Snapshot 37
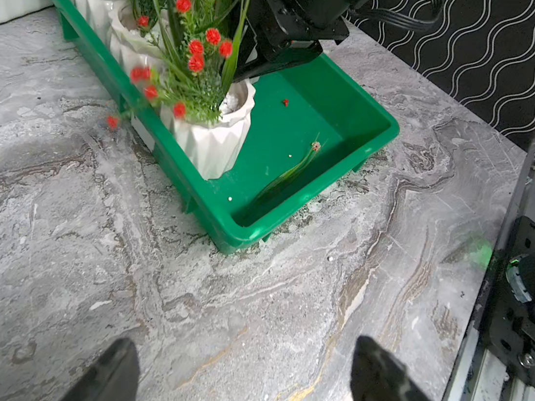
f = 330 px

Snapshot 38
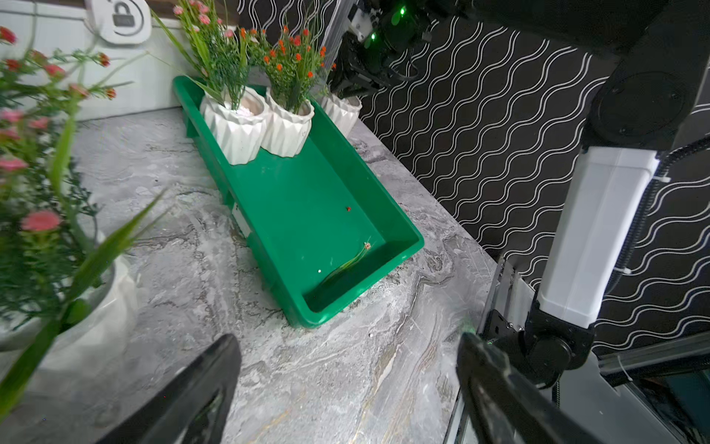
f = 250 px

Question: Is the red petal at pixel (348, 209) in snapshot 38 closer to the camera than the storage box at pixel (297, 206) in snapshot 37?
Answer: Nope

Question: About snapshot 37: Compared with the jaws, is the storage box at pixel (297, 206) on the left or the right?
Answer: Right

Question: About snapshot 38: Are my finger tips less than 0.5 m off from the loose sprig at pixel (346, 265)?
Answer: Yep

